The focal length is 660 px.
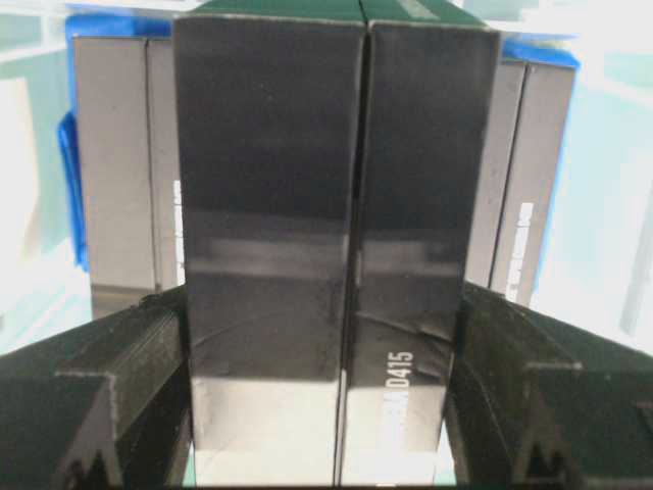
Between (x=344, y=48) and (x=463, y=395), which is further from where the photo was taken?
(x=463, y=395)

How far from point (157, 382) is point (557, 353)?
0.206 feet

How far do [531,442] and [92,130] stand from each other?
0.268m

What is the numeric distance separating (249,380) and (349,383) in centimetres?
2.0

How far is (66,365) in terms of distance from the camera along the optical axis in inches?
3.65

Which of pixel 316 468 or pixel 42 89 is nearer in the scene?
pixel 316 468

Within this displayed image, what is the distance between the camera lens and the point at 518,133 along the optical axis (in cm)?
27.8

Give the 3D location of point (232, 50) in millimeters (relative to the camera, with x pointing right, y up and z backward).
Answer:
(-13, 31, -98)

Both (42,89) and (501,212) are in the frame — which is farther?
(42,89)

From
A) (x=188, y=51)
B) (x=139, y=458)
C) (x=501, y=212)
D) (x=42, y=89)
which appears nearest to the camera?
(x=188, y=51)

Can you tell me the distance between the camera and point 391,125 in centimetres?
10.6

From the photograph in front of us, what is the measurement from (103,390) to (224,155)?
0.041 metres

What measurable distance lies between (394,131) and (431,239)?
2.1cm

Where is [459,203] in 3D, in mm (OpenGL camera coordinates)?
(23, 9, -113)

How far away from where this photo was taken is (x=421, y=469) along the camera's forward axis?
0.455 ft

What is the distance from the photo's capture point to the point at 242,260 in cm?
11.6

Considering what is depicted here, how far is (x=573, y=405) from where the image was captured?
0.264 ft

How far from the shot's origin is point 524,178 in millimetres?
285

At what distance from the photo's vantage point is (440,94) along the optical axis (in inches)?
4.08

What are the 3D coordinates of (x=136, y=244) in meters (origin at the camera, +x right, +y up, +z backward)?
(-0.092, 0.007, -0.327)

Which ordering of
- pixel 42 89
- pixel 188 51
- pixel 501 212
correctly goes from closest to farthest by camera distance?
pixel 188 51, pixel 501 212, pixel 42 89

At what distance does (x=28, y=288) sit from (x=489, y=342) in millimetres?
312

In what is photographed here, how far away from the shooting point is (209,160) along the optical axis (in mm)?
106
